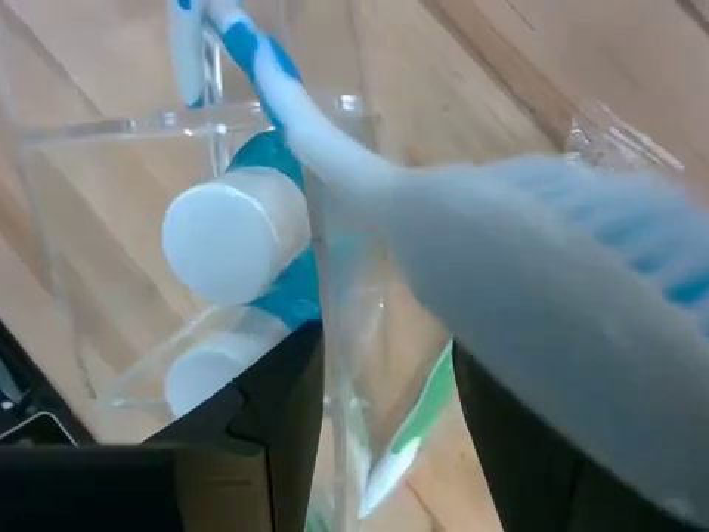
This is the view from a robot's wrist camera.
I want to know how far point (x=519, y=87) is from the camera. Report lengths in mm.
It's about 141 millimetres away.
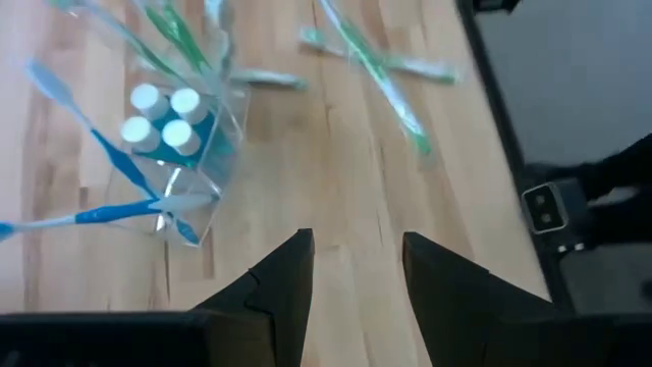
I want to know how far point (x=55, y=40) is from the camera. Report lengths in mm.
It's about 379 millimetres away.
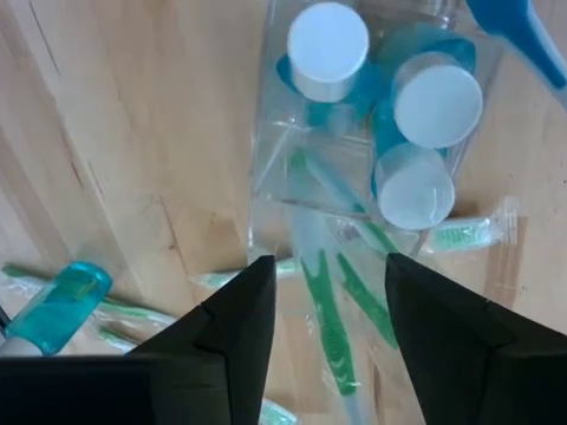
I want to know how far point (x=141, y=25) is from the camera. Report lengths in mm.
It's about 197 millimetres away.
